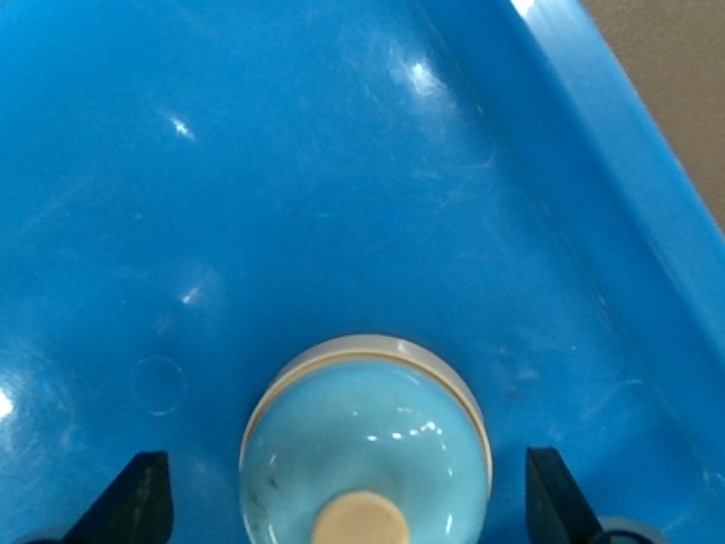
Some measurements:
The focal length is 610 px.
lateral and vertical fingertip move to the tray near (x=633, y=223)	Right by 6.3 cm / up by 6.7 cm.
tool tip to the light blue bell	3.9 cm.
